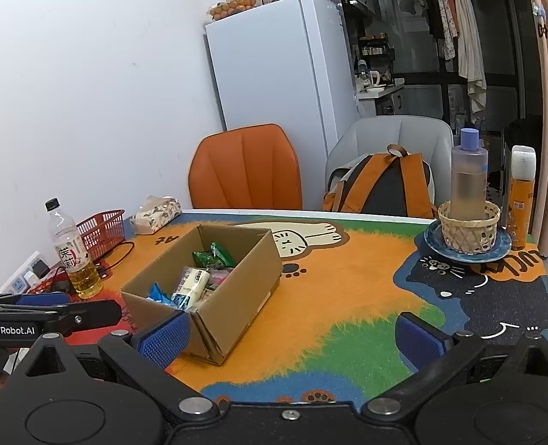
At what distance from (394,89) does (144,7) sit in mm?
2073

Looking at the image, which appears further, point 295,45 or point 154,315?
point 295,45

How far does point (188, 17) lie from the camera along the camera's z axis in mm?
1229

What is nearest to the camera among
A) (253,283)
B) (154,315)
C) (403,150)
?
(154,315)

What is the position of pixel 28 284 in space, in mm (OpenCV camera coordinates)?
(-659, 154, 661)

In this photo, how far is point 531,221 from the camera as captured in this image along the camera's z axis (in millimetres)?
1440

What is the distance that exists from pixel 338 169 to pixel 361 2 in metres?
2.04

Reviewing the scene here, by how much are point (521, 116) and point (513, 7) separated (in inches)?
44.79

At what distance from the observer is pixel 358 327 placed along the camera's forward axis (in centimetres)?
41.3

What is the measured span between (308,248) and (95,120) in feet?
2.82

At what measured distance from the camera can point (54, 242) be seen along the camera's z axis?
55.9 cm

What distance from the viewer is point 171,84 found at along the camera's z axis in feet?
4.01

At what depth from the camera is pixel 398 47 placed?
282.6 centimetres

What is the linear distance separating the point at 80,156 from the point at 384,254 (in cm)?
96.1

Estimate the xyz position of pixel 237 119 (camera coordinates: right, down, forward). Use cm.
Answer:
(-17.2, -48.2, 144.0)

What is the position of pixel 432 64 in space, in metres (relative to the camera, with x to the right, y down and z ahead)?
(1.604, -1.655, 2.734)

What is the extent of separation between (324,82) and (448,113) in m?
2.34

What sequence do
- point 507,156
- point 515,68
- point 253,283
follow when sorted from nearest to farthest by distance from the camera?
point 253,283 → point 507,156 → point 515,68

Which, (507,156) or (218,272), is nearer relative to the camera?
(218,272)

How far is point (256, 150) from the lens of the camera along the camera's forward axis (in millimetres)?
1355

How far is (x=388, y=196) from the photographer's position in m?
0.88

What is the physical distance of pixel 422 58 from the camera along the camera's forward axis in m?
2.76
